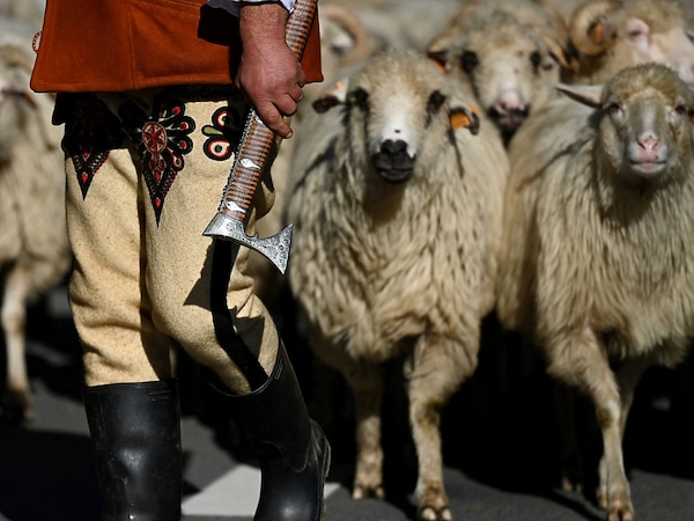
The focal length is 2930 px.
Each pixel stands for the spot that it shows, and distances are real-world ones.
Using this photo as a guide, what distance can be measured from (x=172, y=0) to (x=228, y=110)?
335mm

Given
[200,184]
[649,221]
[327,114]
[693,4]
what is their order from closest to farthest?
[200,184] → [649,221] → [327,114] → [693,4]

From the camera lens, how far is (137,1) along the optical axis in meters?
6.87

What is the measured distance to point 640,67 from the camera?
36.6 feet

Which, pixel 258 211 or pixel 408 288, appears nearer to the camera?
pixel 258 211

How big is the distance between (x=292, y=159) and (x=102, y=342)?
618 cm

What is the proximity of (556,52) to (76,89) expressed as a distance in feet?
24.2

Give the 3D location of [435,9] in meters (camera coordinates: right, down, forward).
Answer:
(0.65, -1.83, 21.42)

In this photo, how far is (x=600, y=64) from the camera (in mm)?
14253

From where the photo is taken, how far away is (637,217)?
1096cm

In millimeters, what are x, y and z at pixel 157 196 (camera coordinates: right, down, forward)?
(-454, -154, 7021)

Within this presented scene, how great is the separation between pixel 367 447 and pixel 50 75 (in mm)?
4411

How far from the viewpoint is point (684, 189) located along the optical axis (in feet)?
36.4

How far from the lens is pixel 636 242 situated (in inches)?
430

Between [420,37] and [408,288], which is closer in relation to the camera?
[408,288]

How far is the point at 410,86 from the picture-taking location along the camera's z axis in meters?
11.3

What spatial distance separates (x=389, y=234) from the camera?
11.2 metres

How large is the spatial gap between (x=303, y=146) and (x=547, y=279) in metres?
2.18

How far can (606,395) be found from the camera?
10740mm

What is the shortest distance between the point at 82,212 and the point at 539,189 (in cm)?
456

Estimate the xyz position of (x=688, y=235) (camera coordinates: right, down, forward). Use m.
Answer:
(1.30, -0.09, 11.10)

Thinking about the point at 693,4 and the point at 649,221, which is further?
the point at 693,4

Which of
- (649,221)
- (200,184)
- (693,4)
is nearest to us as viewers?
(200,184)
